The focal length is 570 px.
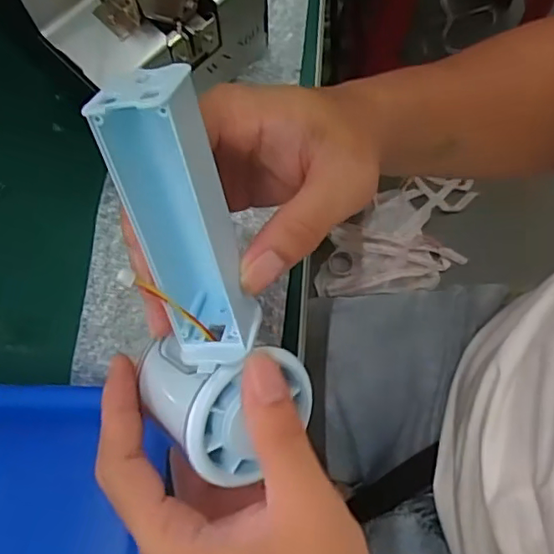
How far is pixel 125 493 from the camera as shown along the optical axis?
0.720 feet

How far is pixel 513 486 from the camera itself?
33.3 centimetres

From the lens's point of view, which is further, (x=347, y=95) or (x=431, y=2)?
(x=431, y=2)

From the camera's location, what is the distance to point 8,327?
354 mm

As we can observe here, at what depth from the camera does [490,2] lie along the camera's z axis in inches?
50.66

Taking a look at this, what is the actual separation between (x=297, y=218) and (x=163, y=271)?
0.05m

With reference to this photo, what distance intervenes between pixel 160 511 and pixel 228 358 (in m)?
0.07

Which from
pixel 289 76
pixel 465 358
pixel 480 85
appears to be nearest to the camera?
pixel 480 85

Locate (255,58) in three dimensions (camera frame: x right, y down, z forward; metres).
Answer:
(-0.015, -0.148, 0.387)

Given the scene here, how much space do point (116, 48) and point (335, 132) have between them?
0.16m

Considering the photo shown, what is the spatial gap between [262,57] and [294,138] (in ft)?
0.63

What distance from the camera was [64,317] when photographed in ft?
1.16

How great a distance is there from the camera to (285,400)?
0.21 metres

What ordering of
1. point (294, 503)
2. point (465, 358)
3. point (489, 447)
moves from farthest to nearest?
point (465, 358), point (489, 447), point (294, 503)

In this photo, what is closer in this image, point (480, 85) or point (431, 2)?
point (480, 85)

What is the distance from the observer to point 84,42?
1.031 feet

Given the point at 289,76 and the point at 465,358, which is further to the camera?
the point at 465,358

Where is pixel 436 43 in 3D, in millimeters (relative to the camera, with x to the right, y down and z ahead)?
(365, -534, 1305)

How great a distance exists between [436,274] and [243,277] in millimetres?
947

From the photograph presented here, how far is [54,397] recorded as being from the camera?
317 millimetres

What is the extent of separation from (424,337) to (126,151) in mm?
366

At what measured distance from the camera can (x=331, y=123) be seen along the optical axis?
0.23 m

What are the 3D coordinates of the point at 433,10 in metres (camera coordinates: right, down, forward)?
(0.355, -0.603, 1.287)
